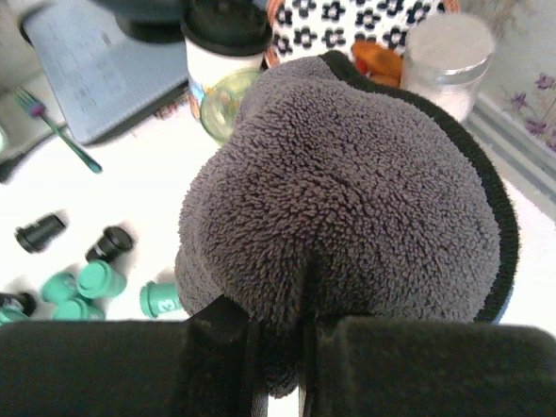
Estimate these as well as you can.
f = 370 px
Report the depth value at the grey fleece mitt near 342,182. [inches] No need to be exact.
Its depth is about 3 inches.

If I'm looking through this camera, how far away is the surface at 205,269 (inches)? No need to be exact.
Looks like 3 inches.

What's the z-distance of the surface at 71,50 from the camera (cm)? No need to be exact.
It's 50 centimetres away.

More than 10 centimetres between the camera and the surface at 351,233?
no

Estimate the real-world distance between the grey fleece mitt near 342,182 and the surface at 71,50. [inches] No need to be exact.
Around 22 inches, point to point.

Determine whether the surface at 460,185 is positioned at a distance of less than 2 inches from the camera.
no

